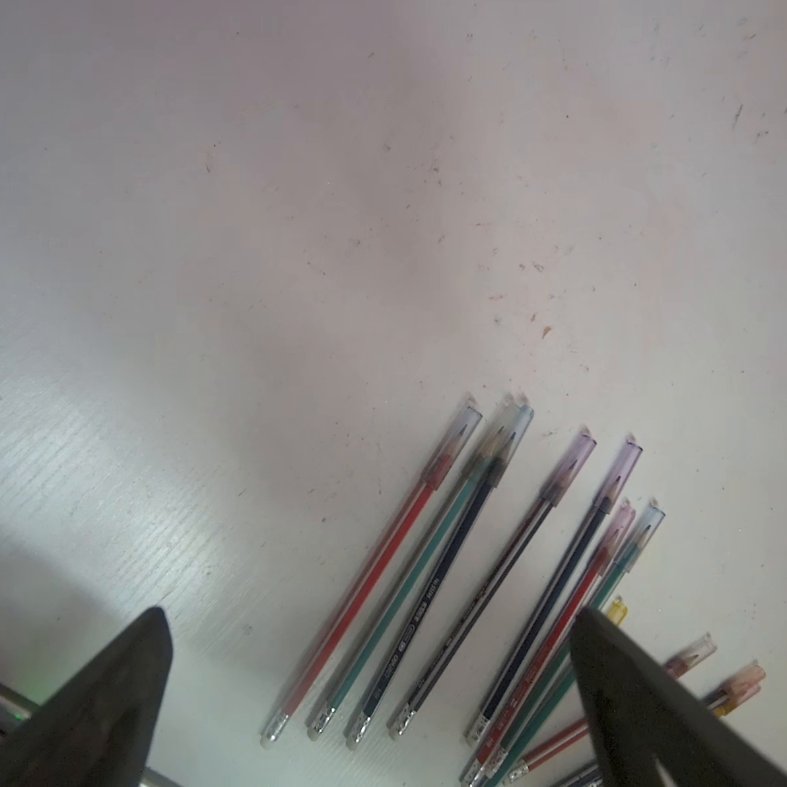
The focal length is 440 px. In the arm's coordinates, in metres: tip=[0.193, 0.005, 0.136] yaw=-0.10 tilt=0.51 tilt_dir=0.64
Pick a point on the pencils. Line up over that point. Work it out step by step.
Pencils: at (436, 578)
Spot straight below the gripper: (268, 461)
Gap right in the image ≈ 0.091 m
Gap up in the image ≈ -0.072 m
Image right, in the arm's axes = (cos(yaw), sin(yaw)) = (cos(-0.10), sin(-0.10)) = (0.995, -0.100)
Image up, in the arm's axes = (-sin(yaw), cos(yaw)) = (0.100, 0.995)
Move = gap right × image right + gap up × image up = 0.091 × (0.995, -0.100) + (-0.072) × (0.100, 0.995) = (0.083, -0.081) m
Target = tip + move = (0.193, 0.005) + (0.083, -0.081) = (0.276, -0.076) m
Distance to move = √(0.083² + (-0.081)²) = 0.116 m
Lined up before the move (within 0.02 m)? 0.116 ≥ 0.02, so no
